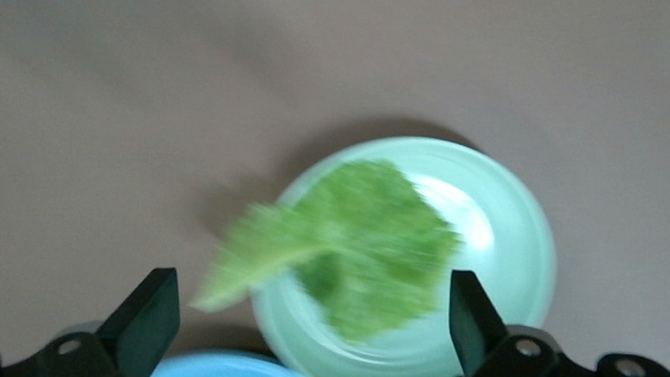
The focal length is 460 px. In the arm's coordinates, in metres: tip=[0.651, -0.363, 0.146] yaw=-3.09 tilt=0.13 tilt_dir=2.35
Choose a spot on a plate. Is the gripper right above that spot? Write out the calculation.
Plate: pixel (406, 363)
Spot straight below the gripper: (308, 175)
Gap right in the image ~ 0.066 m
Gap up in the image ~ -0.144 m
Image right, in the arm's axes = (cos(yaw), sin(yaw)) = (cos(-3.09), sin(-3.09)) = (-0.999, -0.052)
Image up, in the arm's axes = (-sin(yaw), cos(yaw)) = (0.052, -0.999)
Move = gap right * image right + gap up * image up = 0.066 * (-0.999, -0.052) + (-0.144) * (0.052, -0.999) = (-0.073, 0.140) m
New position = tip + move = (0.651, -0.363) + (-0.073, 0.140) = (0.578, -0.223) m
Length of the move = sqrt((-0.073)**2 + 0.140**2) = 0.158 m
Lined up (within 0.02 m)? 0.158 >= 0.02, so no
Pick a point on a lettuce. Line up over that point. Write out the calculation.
Lettuce: pixel (367, 247)
Spot straight below the gripper: (308, 175)
Gap right in the image ~ 0.037 m
Gap up in the image ~ -0.050 m
Image right, in the arm's axes = (cos(yaw), sin(yaw)) = (cos(-3.09), sin(-3.09)) = (-0.999, -0.052)
Image up, in the arm's axes = (-sin(yaw), cos(yaw)) = (0.052, -0.999)
Move = gap right * image right + gap up * image up = 0.037 * (-0.999, -0.052) + (-0.050) * (0.052, -0.999) = (-0.040, 0.048) m
New position = tip + move = (0.651, -0.363) + (-0.040, 0.048) = (0.611, -0.315) m
Length of the move = sqrt((-0.040)**2 + 0.048**2) = 0.062 m
Lined up before the move (within 0.02 m)? 0.062 >= 0.02, so no
